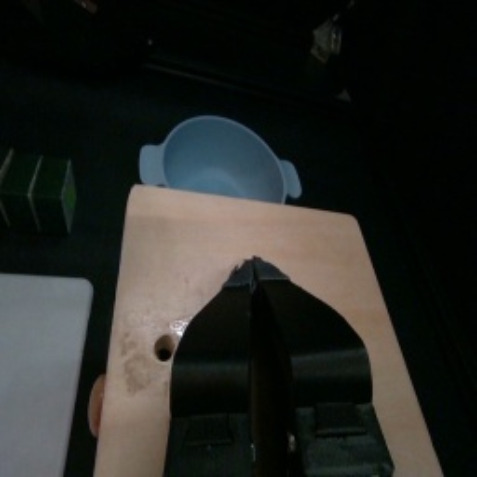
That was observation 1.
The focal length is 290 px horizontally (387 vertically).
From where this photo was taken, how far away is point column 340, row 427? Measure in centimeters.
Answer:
7 centimetres.
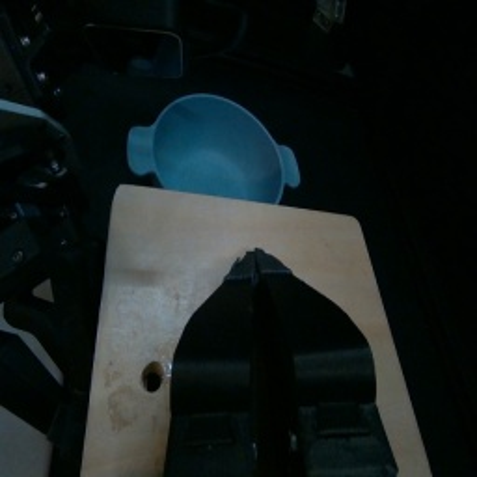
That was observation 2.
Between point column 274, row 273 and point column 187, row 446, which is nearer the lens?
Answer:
Point column 187, row 446.
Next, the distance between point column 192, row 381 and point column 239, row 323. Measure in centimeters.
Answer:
2 centimetres.
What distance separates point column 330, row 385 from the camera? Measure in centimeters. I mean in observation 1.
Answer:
7 centimetres.
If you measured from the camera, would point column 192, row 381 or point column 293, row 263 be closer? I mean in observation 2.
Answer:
Point column 192, row 381.
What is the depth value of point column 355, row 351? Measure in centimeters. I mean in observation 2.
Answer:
7 centimetres.
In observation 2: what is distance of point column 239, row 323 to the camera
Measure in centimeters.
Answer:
9 centimetres.
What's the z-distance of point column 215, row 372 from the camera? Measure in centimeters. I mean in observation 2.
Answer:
7 centimetres.
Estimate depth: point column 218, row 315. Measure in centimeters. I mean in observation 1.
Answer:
9 centimetres.
